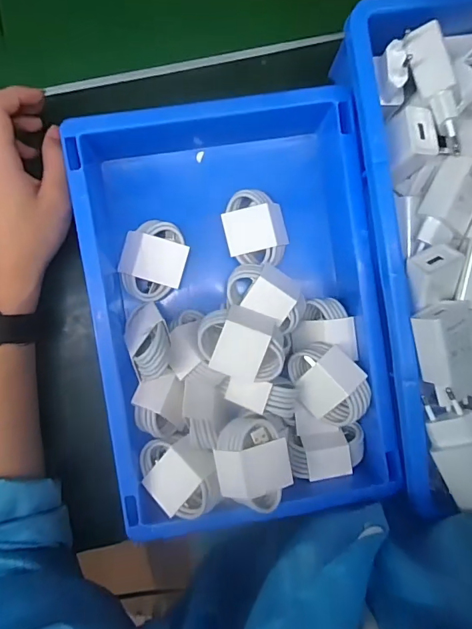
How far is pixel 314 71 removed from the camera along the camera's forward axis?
0.370 m

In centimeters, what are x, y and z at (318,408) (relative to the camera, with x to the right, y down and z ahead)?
(6.4, 7.4, 34.1)

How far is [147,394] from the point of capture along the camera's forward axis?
33.3cm

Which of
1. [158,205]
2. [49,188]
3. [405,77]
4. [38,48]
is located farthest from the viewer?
[38,48]

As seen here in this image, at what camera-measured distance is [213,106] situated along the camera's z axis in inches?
13.06

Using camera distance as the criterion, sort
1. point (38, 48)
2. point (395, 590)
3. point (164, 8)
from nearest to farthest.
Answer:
point (395, 590), point (38, 48), point (164, 8)

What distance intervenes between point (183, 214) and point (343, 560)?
11.11 inches

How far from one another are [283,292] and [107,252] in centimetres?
14.8

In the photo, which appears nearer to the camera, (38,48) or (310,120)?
(310,120)

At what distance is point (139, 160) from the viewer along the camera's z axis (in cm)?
36.0

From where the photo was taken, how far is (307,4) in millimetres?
485

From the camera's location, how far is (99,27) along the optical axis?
1.492 feet

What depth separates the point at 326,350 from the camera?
1.097 ft

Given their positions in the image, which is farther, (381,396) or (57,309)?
(57,309)

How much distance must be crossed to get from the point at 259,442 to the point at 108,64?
0.426m

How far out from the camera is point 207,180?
14.73 inches

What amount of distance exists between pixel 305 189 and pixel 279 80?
0.099 m

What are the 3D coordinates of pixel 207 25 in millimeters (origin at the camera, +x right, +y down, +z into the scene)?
(-33, -325, 492)

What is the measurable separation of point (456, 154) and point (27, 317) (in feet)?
1.132

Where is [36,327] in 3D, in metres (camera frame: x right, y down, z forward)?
(-0.167, 0.011, 0.366)

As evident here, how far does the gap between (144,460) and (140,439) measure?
0.058 feet

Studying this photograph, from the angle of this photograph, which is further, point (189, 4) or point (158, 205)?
point (189, 4)

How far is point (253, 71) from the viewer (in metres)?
0.376
